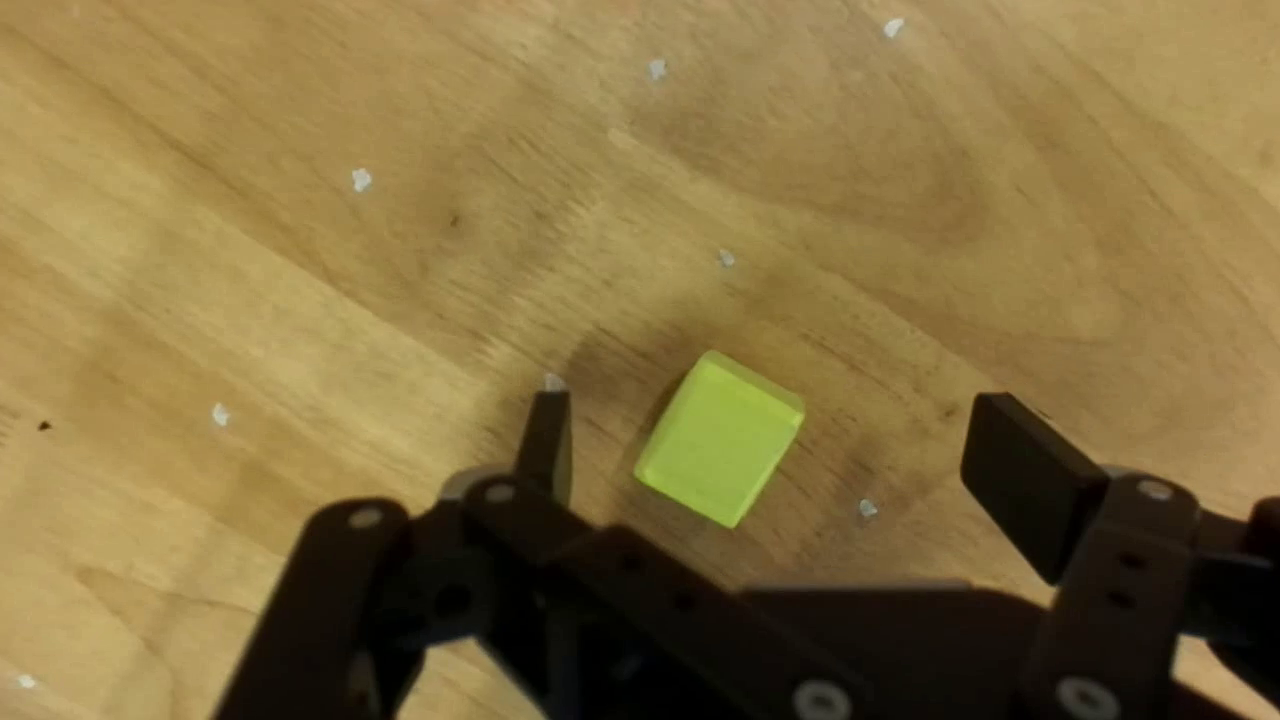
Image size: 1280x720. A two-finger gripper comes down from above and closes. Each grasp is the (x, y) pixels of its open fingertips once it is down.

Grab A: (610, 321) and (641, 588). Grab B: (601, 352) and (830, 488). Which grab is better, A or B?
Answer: B

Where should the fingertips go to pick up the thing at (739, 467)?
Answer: [[628, 378], [798, 473]]

